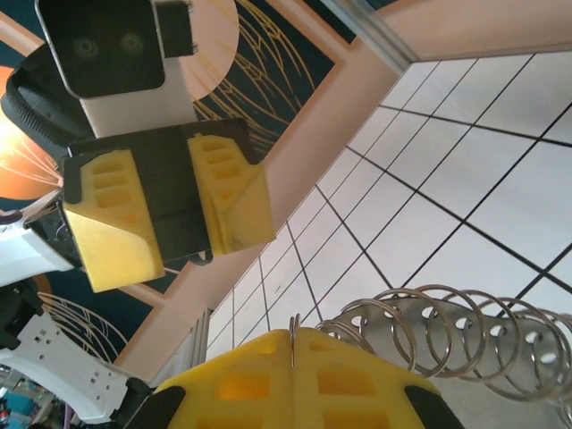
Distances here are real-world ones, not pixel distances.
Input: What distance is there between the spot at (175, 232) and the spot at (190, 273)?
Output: Approx. 69.2 cm.
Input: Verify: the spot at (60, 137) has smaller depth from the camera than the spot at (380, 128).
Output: Yes.
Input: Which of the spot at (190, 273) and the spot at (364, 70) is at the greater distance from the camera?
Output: The spot at (190, 273).
